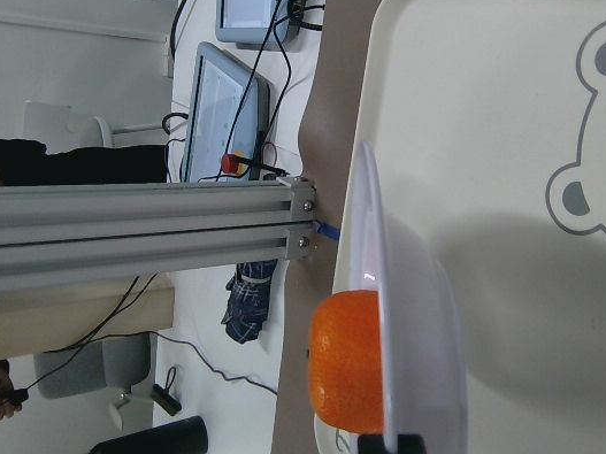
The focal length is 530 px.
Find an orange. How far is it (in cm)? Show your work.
Location: (346, 387)
Endpoints: (342, 292), (346, 430)
Size in pixels = √((346 - 342)² + (430 - 292)²) = 138 px
Actual size ≈ 5.2 cm
Distance = focal length × actual size / size in pixels = 530 × 5.2 / 138 = 20.0 cm
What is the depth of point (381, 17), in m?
0.37
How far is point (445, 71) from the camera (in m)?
0.34
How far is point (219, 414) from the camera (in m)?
0.93
